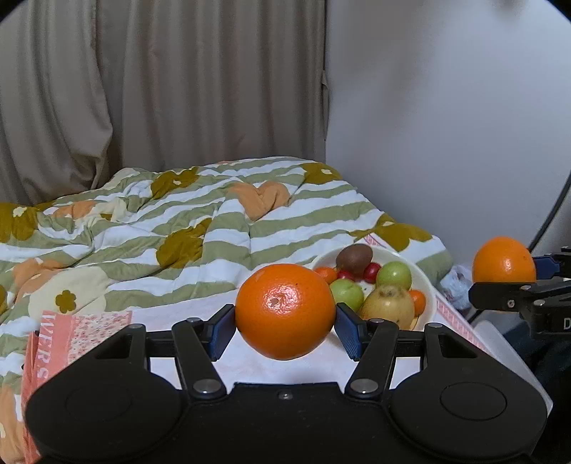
how far is it pixel x=475, y=87 to the white wall located at x=446, y=125
A rough figure will do. Answer in a sentence.
Answer:
My estimate is 181 mm.
What depth does the camera see the brown kiwi located at x=354, y=258 at? A rough figure will do. Tell me briefly.
Answer:
About 394 mm.
Who is nearer to the camera, the yellow fruit located at x=389, y=305 or pixel x=158, y=182? Answer in a sentence.
Answer:
That would be the yellow fruit located at x=389, y=305.
From the camera's point of view, is the bowl located at x=431, y=298 or the white wall located at x=446, y=125 farther away? Tell me briefly.
Answer:
the white wall
Would you say pixel x=228, y=78 sits under 580 mm away from the camera? Write 1 for yes and 0 for no.
Answer:
0
